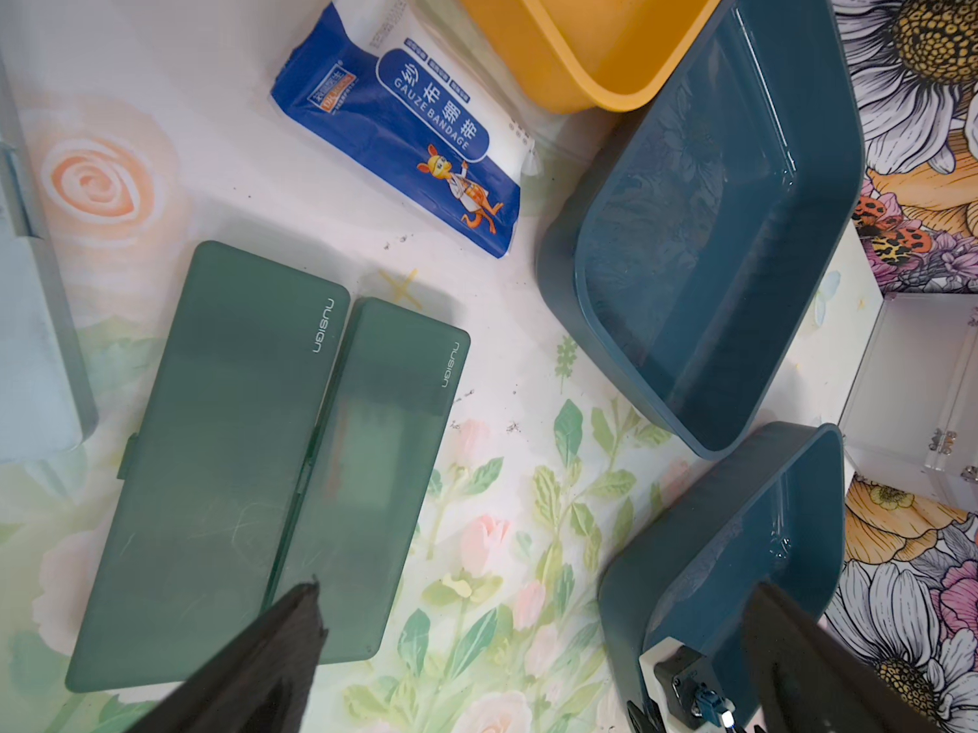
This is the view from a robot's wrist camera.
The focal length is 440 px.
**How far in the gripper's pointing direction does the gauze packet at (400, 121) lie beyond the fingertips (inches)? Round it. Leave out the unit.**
8

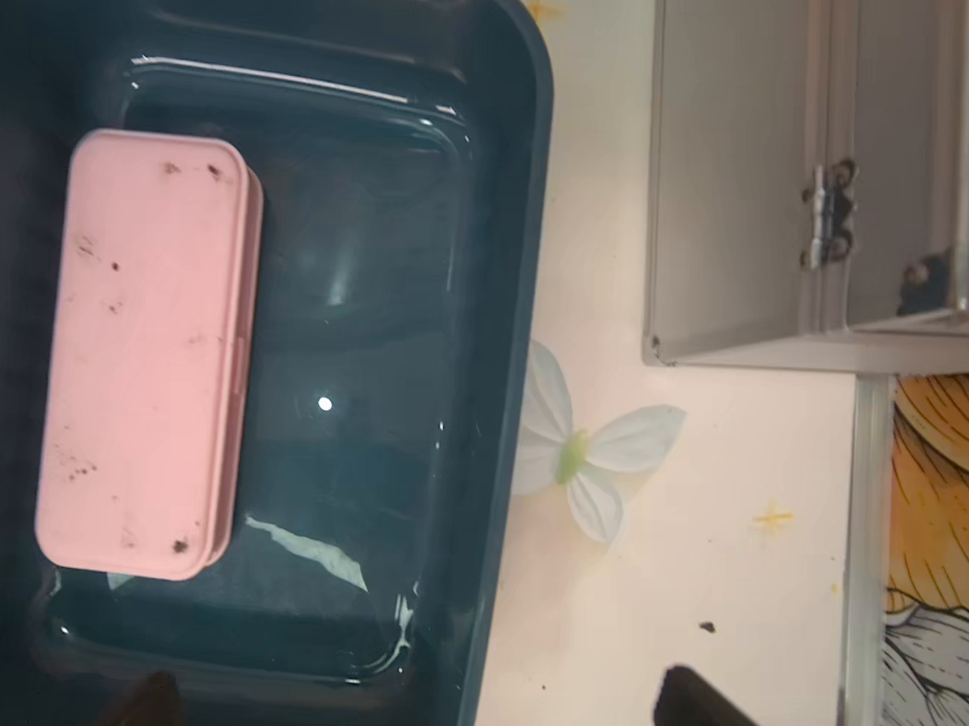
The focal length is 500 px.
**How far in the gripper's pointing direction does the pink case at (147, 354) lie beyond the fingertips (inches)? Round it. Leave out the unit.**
6

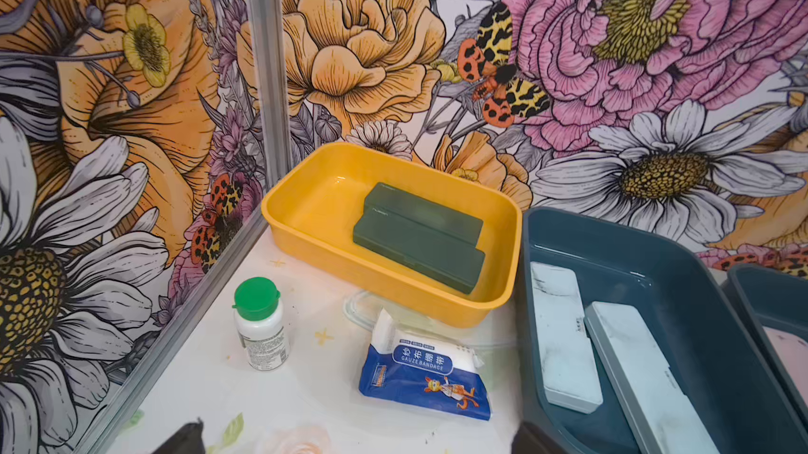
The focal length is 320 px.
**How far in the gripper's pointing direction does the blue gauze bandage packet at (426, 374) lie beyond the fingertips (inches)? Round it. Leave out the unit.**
8

